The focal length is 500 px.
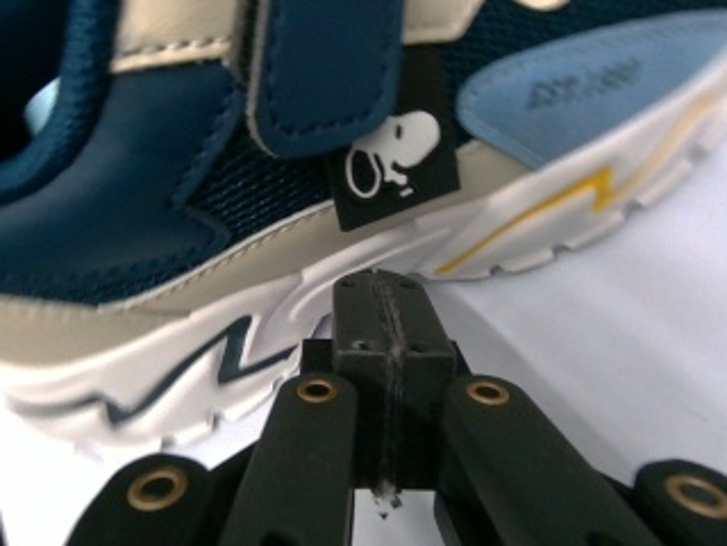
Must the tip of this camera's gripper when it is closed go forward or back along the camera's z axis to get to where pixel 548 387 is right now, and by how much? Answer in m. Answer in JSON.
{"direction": "forward", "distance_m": 0.028}

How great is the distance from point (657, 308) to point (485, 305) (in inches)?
1.78

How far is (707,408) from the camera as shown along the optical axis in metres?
0.13

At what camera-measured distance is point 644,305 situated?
14.2cm

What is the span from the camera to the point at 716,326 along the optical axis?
0.443ft

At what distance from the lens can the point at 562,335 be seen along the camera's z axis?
0.475 ft

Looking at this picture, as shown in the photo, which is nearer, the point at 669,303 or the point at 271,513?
the point at 271,513

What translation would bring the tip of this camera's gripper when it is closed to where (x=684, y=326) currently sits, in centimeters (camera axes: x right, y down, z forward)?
(8.5, 0.8, 2.4)

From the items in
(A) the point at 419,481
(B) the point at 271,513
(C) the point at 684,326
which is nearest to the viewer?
(B) the point at 271,513

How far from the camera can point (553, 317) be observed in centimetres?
14.7

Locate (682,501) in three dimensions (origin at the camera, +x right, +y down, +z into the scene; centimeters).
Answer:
(3.5, 2.5, 5.7)

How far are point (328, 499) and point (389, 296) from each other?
4.9 cm

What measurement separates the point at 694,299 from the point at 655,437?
0.128 feet

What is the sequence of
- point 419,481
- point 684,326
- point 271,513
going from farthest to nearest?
point 684,326, point 419,481, point 271,513

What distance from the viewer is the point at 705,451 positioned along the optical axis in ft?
0.41

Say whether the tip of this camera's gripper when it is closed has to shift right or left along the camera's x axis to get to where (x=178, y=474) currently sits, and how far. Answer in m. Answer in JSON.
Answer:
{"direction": "left", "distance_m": 0.022}

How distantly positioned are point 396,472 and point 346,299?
0.03m

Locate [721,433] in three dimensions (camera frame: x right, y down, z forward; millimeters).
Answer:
(86, 39, 126)

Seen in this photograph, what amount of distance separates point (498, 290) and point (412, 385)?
0.08 m

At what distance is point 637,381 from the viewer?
0.14m

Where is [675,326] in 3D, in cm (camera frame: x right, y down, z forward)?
(8.3, 1.4, 13.8)

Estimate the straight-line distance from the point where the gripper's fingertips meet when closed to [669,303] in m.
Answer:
0.09

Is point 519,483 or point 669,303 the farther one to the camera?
point 669,303

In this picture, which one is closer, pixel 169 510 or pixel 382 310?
pixel 169 510

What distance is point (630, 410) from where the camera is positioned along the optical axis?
0.436 feet

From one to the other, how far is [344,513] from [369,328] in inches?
1.46

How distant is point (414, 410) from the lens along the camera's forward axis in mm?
79
